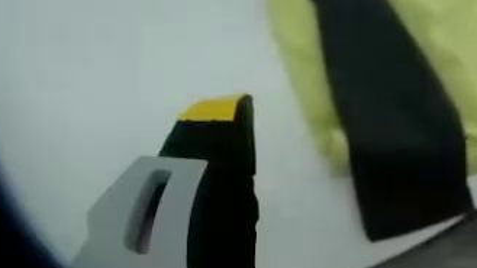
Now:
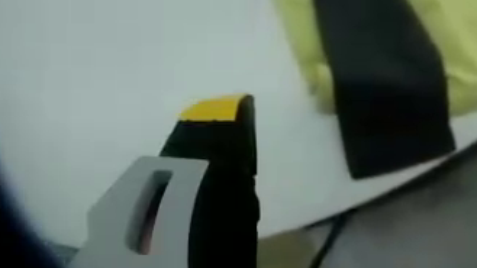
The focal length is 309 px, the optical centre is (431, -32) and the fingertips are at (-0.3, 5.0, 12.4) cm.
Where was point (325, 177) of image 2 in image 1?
[340, 239]
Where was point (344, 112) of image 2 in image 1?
[360, 176]
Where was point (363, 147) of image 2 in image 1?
[381, 211]
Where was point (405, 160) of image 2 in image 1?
[424, 221]
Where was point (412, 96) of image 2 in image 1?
[431, 160]
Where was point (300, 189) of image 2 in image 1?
[314, 251]
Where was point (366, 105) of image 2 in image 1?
[383, 170]
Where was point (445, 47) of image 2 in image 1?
[463, 103]
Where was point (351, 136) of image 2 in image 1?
[367, 201]
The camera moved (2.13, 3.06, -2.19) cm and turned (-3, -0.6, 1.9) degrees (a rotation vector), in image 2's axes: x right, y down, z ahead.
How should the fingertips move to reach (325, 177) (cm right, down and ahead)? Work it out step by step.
Same point in image 1: (340, 239)
Lens distortion: too large to triangulate
Depth by eye ~ 17.4 cm
Right of the camera ~ -7.6 cm
Down from the camera ~ 15.0 cm
Offset = (right, down, depth) - fingertips = (-7.6, 15.0, 17.4) - (-0.3, 5.0, 12.4) = (-7.3, 10.0, 5.0) cm
Between the fingers? no
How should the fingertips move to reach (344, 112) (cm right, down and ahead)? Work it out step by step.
Same point in image 1: (360, 176)
Lens distortion: too large to triangulate
Depth by eye ~ 20.0 cm
Right of the camera ~ -6.3 cm
Down from the camera ~ 10.4 cm
Offset = (right, down, depth) - fingertips = (-6.3, 10.4, 20.0) - (-0.3, 5.0, 12.4) = (-6.0, 5.4, 7.6) cm
Between the fingers? no
